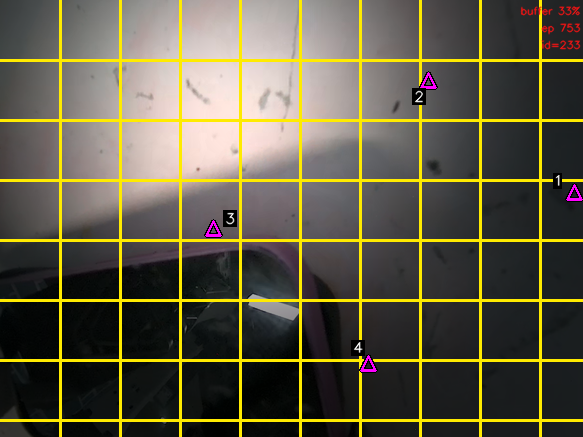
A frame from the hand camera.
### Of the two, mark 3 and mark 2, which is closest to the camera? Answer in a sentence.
Measured from the camera, the closer of mark 3 and mark 2 is mark 2.

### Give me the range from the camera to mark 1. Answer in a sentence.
In this image, the depth of mark 1 is roughly 7.7 cm.

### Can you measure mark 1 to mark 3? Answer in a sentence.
The vector from mark 1 to mark 3 has a length of 9.1 cm.

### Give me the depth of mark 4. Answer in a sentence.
The camera sees mark 4 at a depth of 9.4 cm.

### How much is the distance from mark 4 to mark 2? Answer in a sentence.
Measured in 3D, the distance from mark 4 to mark 2 is 7.0 cm.

